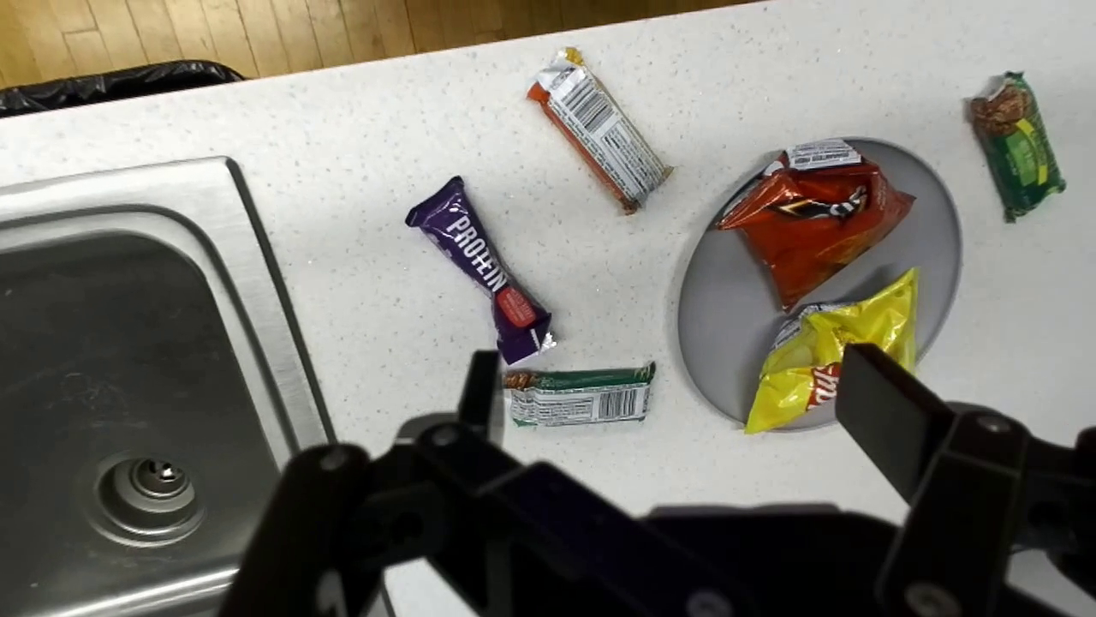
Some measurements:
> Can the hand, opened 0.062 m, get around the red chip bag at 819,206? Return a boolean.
false
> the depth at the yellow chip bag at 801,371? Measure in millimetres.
522
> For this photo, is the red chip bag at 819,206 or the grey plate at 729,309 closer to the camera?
red chip bag
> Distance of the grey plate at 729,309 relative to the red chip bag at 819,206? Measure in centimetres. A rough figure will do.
12
